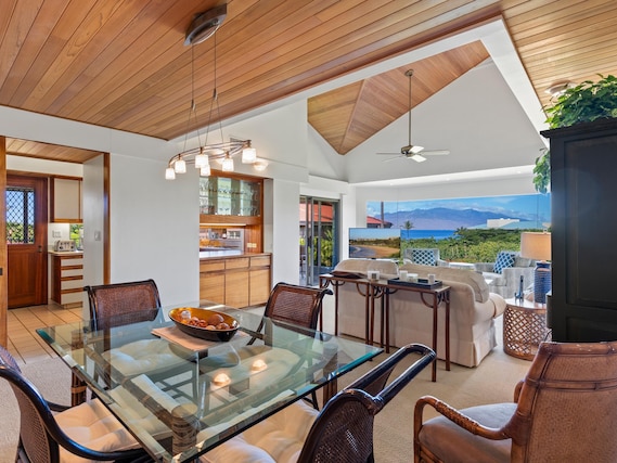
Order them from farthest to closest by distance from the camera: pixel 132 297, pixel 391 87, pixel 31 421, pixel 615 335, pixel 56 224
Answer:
pixel 391 87 → pixel 56 224 → pixel 132 297 → pixel 615 335 → pixel 31 421

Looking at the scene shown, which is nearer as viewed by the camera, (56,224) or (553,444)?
(553,444)

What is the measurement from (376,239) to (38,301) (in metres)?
7.51

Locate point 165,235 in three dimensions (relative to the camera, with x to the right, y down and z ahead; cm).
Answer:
(-195, 6, 450)

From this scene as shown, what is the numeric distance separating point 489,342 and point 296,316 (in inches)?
98.6

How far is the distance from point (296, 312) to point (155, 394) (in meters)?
1.21

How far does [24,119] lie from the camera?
3249 millimetres

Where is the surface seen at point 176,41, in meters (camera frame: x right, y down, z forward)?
(-0.82, -1.17, 2.05)

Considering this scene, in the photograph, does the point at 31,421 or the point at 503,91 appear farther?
the point at 503,91

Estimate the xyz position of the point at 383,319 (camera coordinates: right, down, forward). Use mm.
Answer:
(850, 1007, 3910)

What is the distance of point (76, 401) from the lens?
6.58 feet

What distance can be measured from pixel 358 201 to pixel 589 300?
26.5 feet

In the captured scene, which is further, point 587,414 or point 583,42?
point 583,42

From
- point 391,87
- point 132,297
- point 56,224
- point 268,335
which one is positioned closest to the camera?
point 268,335

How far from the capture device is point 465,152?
23.6ft

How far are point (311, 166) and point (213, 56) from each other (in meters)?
6.05

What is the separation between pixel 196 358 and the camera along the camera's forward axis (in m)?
1.94

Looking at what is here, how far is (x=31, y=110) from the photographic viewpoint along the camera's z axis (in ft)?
10.7

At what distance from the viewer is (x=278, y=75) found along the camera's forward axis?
2.64 meters

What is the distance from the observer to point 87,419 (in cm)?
154

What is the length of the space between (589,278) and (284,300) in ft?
6.15

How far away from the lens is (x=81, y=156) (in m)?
4.25

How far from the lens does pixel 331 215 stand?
9158mm
